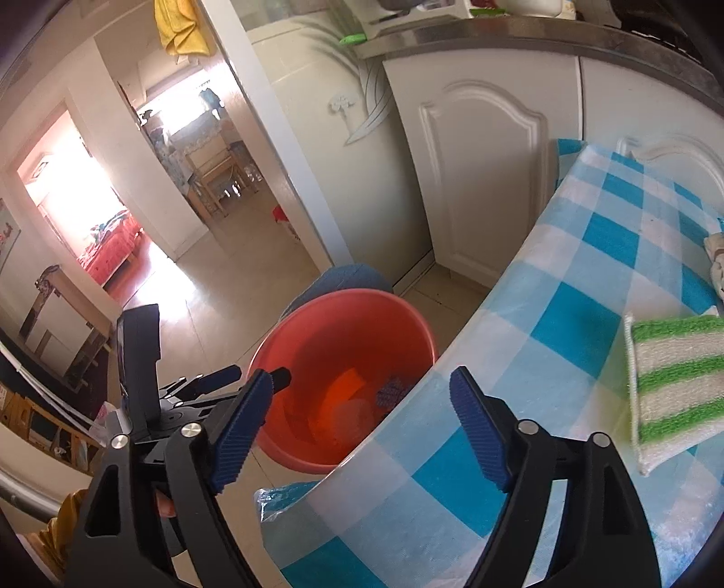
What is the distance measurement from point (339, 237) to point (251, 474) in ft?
2.593

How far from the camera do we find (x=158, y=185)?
166.2 centimetres

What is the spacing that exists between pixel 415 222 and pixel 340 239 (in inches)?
12.02

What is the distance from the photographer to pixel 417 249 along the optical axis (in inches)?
36.95

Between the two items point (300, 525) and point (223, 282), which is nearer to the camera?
point (300, 525)

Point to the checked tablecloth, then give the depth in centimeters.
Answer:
(565, 316), 15.2 centimeters

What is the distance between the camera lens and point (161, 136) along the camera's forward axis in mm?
1732

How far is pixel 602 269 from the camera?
0.159 meters

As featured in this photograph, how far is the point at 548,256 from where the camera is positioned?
185 mm

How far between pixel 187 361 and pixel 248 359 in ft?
1.434

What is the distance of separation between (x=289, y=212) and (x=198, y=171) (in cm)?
181.6

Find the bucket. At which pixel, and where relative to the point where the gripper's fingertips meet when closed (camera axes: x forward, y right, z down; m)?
(316, 326), offset (0.240, -0.065, 0.000)

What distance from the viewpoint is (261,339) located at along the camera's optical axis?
1.093 meters

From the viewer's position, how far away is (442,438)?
0.449 ft

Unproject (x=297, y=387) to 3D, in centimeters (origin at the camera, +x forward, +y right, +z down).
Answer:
(38.0, -9.7, 12.7)

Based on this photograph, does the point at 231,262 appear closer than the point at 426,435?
No

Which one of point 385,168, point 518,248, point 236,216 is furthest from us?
point 236,216

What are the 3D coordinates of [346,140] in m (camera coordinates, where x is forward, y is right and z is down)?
(0.587, -0.042, -0.377)

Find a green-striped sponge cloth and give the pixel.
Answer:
(674, 388)

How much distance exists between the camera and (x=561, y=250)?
18.3cm
